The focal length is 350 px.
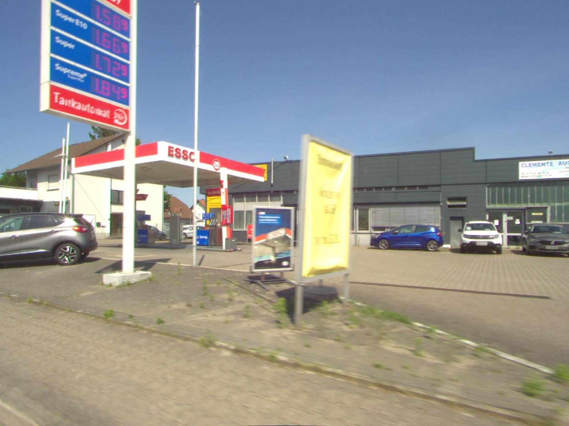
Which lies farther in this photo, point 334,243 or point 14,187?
point 14,187

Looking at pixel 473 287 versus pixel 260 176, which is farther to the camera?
pixel 260 176

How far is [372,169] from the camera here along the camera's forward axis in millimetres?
24268

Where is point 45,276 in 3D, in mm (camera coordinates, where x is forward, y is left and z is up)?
(8205, 5665, -1448)

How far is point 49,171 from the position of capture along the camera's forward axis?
1291 inches

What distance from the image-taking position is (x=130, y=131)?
7533mm

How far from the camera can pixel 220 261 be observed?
12644mm

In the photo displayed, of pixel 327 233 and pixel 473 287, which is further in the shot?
pixel 473 287

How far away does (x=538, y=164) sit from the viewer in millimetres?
20607

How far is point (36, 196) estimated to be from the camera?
109 ft

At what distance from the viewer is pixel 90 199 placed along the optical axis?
3213 cm

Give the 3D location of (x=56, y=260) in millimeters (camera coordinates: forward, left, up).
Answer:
(11077, 7300, -1470)

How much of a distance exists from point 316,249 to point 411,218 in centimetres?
1865

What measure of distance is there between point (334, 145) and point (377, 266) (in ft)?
25.6

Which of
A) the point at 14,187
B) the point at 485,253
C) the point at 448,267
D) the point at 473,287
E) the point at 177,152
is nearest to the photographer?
the point at 473,287

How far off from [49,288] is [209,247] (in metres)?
11.3

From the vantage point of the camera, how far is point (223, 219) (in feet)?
60.1

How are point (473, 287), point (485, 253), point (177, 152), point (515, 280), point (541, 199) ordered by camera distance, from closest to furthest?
point (473, 287), point (515, 280), point (177, 152), point (485, 253), point (541, 199)

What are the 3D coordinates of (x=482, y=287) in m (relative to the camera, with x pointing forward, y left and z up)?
(7.66, -4.34, -1.57)

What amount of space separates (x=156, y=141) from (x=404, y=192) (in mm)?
14493

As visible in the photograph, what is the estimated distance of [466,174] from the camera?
22038 millimetres

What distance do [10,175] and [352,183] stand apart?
46.9 m

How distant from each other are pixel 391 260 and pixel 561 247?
26.3ft
